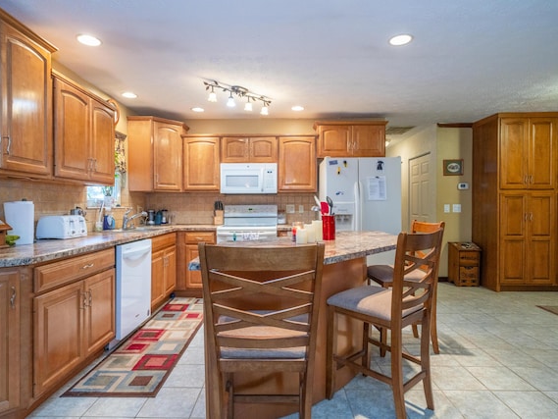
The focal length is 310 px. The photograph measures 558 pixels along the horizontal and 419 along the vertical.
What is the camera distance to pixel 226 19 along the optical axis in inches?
81.4

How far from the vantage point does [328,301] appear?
5.54 feet

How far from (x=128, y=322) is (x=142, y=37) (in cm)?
227

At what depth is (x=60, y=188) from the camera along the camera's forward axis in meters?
2.76

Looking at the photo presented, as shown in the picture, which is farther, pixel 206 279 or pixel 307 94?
pixel 307 94

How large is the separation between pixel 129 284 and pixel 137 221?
1.73 metres

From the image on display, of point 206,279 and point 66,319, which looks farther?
point 66,319

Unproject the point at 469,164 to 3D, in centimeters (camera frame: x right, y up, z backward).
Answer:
(282, 67, -464)

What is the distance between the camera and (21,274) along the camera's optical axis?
158 cm

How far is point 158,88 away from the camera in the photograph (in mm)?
3314

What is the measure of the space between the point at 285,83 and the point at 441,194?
9.80 feet

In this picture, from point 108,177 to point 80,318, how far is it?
1410 mm

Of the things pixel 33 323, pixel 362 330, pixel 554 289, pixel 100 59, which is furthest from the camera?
pixel 554 289

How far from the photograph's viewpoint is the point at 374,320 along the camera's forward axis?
5.14 feet

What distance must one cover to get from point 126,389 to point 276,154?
3085 millimetres

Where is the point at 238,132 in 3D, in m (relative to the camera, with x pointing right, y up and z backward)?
(-0.58, 1.11, -4.48)

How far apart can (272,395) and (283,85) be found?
2.81m

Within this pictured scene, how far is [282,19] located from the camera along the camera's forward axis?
2.06 metres

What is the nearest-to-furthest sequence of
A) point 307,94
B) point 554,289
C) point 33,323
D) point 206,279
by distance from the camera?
point 206,279 < point 33,323 < point 307,94 < point 554,289

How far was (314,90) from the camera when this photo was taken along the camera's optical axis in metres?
3.35

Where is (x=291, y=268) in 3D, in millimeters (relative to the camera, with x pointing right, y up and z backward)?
(44, -203, -1072)

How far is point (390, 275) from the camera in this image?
233cm

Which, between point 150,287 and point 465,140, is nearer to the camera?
point 150,287
